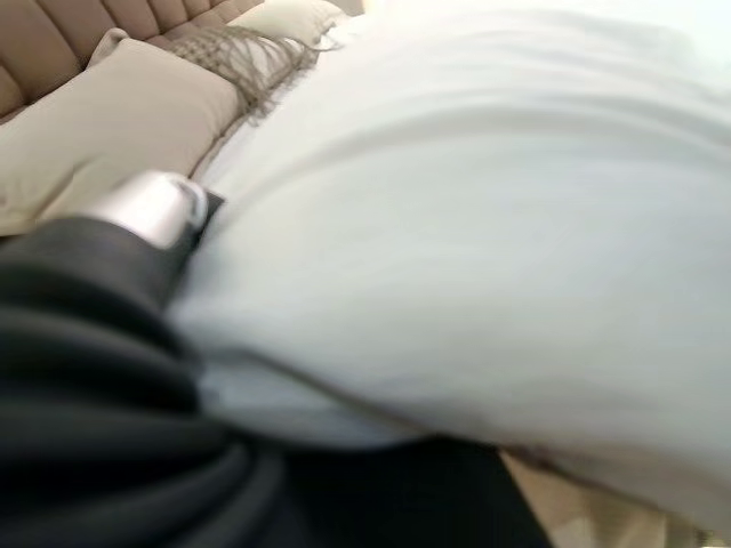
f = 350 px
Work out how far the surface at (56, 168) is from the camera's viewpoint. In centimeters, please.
~64 centimeters

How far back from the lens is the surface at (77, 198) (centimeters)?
~63 centimeters

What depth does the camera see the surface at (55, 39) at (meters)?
~0.87 meters

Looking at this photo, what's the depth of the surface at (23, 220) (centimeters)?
~65 centimeters

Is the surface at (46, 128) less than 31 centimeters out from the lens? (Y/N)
N

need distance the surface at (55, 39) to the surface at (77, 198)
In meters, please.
~0.51 meters

